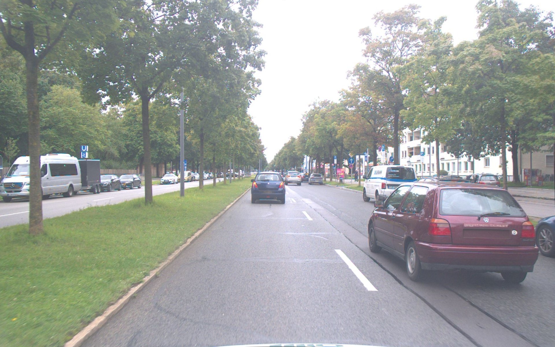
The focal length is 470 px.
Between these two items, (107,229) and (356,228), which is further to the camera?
(356,228)

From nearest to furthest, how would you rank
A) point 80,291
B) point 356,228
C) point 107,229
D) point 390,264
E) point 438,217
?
point 80,291
point 438,217
point 390,264
point 107,229
point 356,228

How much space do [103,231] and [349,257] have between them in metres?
5.33

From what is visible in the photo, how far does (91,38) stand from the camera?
8086 mm

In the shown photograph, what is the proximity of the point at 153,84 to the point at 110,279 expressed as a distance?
1022cm

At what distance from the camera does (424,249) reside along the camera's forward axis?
6.53 m

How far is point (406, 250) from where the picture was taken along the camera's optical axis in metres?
7.18

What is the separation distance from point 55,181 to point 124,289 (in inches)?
1071

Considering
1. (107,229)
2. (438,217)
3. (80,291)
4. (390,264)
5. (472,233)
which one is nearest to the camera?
(80,291)

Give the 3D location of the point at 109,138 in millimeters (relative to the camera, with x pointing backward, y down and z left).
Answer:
(-73511, -4885, 27119)

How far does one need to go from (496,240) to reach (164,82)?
1217cm

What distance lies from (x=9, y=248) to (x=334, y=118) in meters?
49.0

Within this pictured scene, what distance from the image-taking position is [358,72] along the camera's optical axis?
28507mm

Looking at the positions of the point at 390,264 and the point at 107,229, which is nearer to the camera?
the point at 390,264

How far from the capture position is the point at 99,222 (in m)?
11.7

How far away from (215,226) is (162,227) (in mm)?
2471

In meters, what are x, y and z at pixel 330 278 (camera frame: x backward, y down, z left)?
(-6.82, 1.49, -0.71)

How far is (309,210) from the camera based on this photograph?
62.9ft

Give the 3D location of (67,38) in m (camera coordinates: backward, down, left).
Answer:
(-9.17, -2.47, 4.22)

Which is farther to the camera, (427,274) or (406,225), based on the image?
(406,225)

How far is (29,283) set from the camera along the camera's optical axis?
552cm

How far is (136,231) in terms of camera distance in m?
10.2

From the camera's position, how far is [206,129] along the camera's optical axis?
27.1 metres
